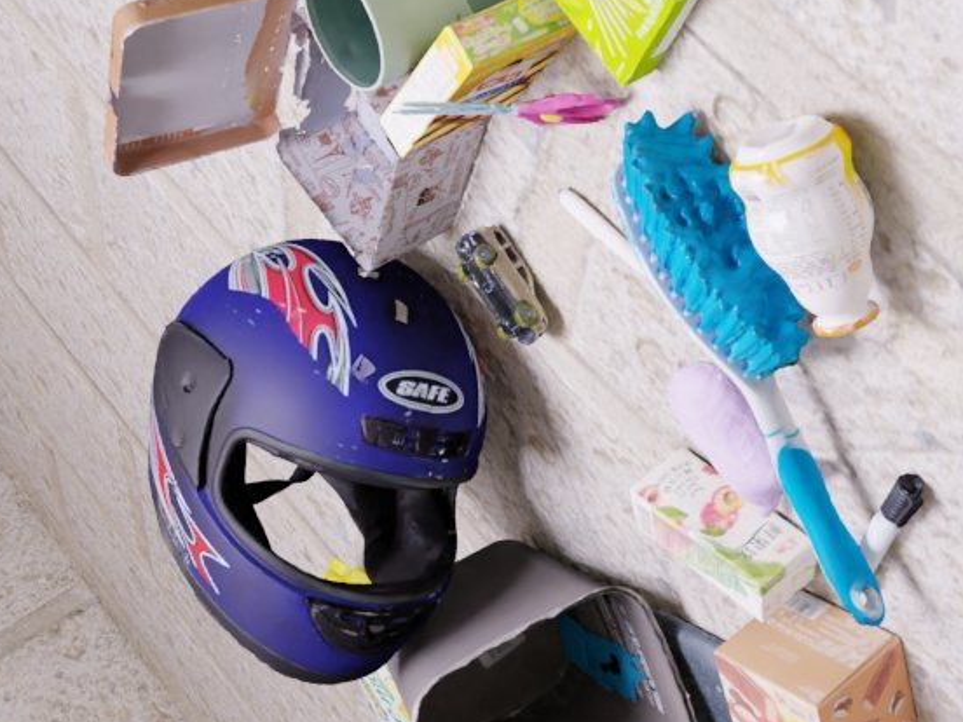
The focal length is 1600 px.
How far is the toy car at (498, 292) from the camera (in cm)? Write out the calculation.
Edge pixels: (469, 231), (536, 340)
Physical size across the view ≈ 9.0 cm
Size in pixels = √((536 − 469)² + (340 − 231)²) = 128 px
Depth = focal length × physical size ÷ size in pixels = 1600 × 9.0 ÷ 128 = 112.5 cm
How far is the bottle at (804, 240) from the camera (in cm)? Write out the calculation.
Edge pixels: (776, 124), (851, 333)
Physical size across the view ≈ 11.2 cm
Size in pixels = √((851 − 776)² + (333 − 124)²) = 222 px
Depth = focal length × physical size ÷ size in pixels = 1600 × 11.2 ÷ 222 = 80.7 cm
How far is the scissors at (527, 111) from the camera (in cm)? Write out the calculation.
Edge pixels: (390, 108), (616, 108)
Physical size across the view ≈ 13.2 cm
Size in pixels = 616 − 390 = 226 px
Depth = focal length × physical size ÷ size in pixels = 1600 × 13.2 ÷ 226 = 93.5 cm
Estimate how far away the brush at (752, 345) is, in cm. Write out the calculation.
Edge pixels: (625, 127), (882, 612)
Physical size across the view ≈ 31.1 cm
Size in pixels = √((882 − 625)² + (612 − 127)²) = 549 px
Depth = focal length × physical size ÷ size in pixels = 1600 × 31.1 ÷ 549 = 90.6 cm
